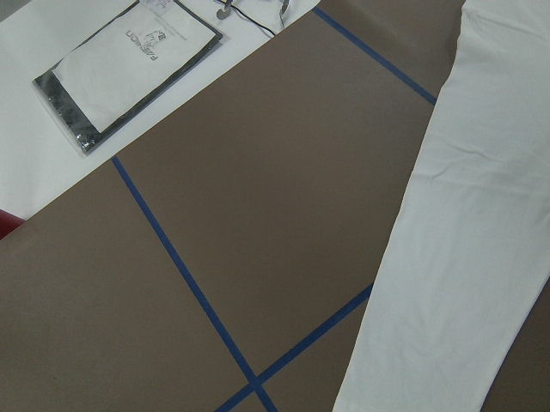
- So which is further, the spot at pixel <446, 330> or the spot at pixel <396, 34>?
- The spot at pixel <396, 34>
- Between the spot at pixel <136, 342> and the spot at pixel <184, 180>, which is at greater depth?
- The spot at pixel <184, 180>
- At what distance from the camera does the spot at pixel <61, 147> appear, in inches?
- Roughly 31.2 inches
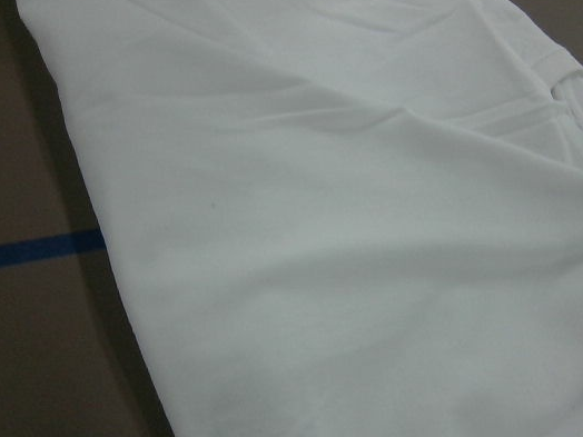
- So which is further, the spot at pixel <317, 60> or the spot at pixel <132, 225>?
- The spot at pixel <317, 60>
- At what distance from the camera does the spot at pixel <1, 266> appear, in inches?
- Roughly 8.4 inches
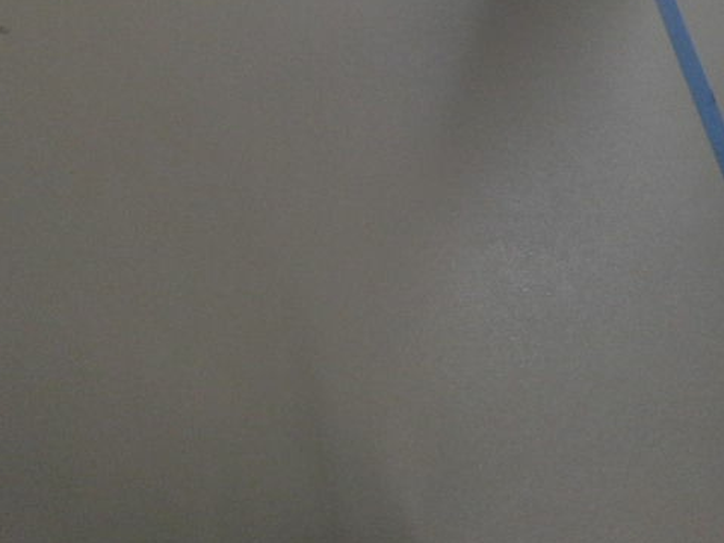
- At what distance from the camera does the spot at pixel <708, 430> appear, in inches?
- Roughly 9.2 inches
